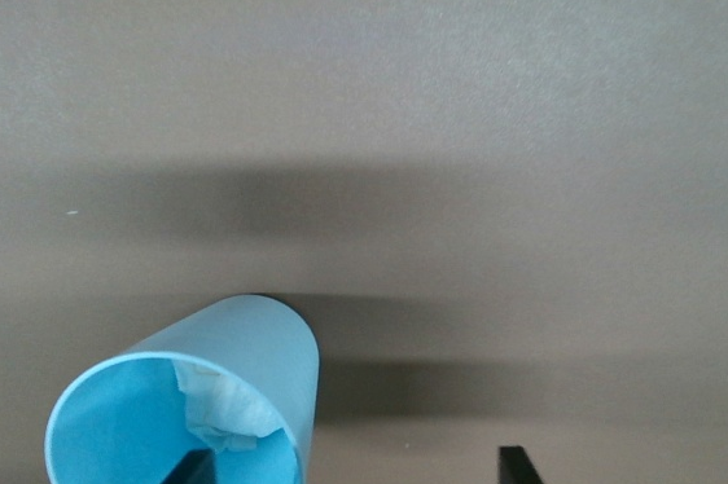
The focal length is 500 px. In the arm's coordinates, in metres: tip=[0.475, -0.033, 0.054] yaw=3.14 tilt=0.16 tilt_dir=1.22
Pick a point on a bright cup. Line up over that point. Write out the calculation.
Bright cup: pixel (117, 432)
Going straight down, the gripper lands at: (374, 368)
Gap right in the picture ≈ -0.088 m
Gap up in the picture ≈ 0.001 m
Picture right, in the arm's axes = (cos(yaw), sin(yaw)) = (cos(3.14), sin(3.14)) = (-1.000, 0.002)
Picture up, in the arm's axes = (-sin(yaw), cos(yaw)) = (-0.002, -1.000)
Move = gap right · picture right + gap up · picture up = -0.088 · (-1.000, 0.002) + 0.001 · (-0.002, -1.000) = (0.088, -0.001) m
Goal = tip + move = (0.475, -0.033) + (0.088, -0.001) = (0.563, -0.034) m
Length of the move = √(0.088² + (-0.001)²) = 0.088 m
Lined up before the move (within 0.02 m)? 0.088 ≥ 0.02, so no
